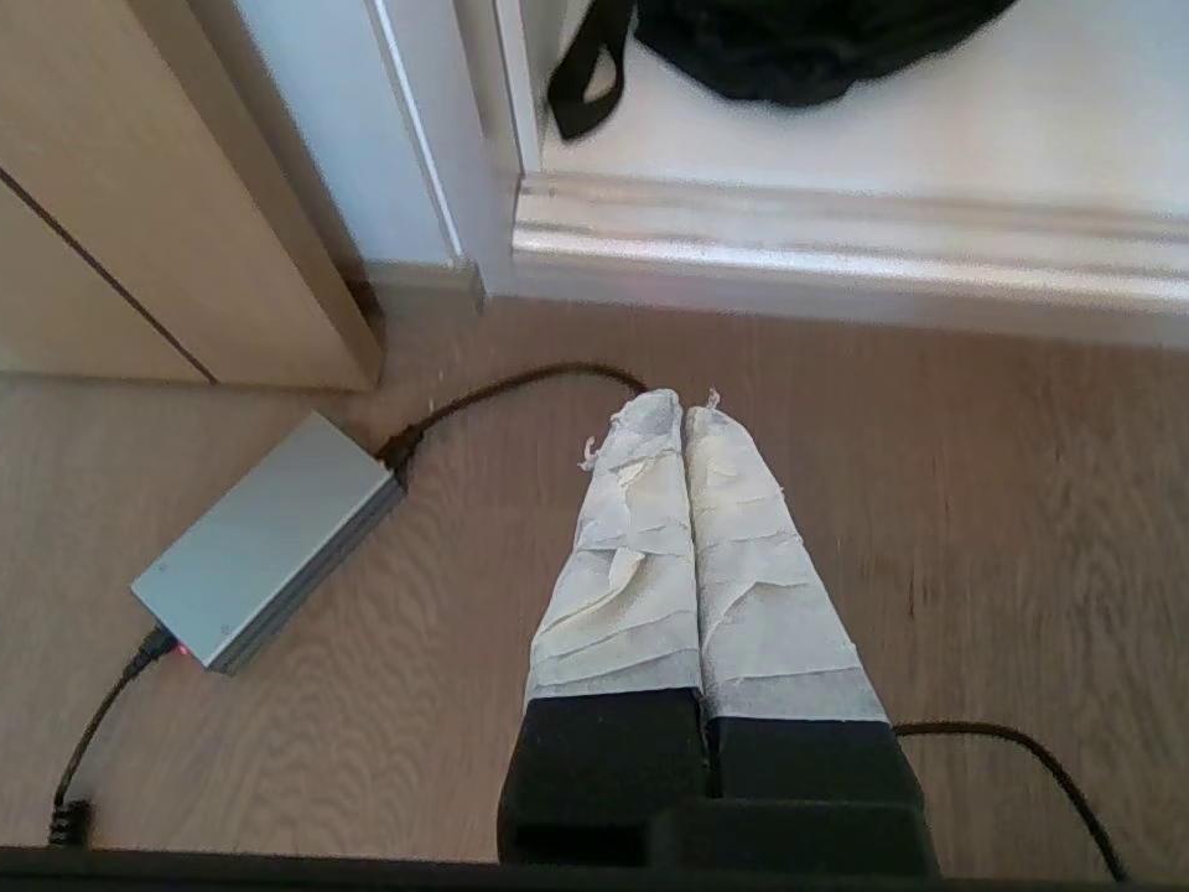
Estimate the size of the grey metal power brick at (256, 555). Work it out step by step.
Actual size ≈ 21.1 cm
Opposite edges: (173, 637), (364, 450)
Apparent size = sqrt((364 - 173)^2 + (637 - 450)^2) = 267 px
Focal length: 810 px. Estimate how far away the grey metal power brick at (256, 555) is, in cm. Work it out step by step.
Depth = focal length * actual size / apparent size = 810 * 21.1 / 267 = 64.0 cm
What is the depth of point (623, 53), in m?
0.818
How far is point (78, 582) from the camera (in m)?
0.720
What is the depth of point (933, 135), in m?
0.786
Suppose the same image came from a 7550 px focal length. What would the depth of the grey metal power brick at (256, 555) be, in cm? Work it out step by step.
Depth = focal length * actual size / apparent size = 7550 * 21.1 / 267 = 596.6 cm
